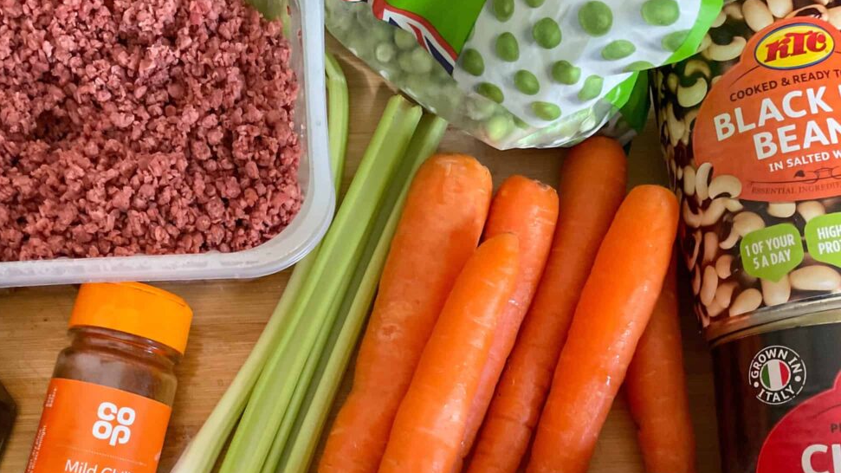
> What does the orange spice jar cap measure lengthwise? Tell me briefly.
Looks like 4.1 centimeters.
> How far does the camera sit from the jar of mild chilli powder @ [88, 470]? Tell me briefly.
Close to 34.5 centimeters.
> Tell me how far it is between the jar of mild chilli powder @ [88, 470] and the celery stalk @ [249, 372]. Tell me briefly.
Around 7.3 centimeters, point to point.
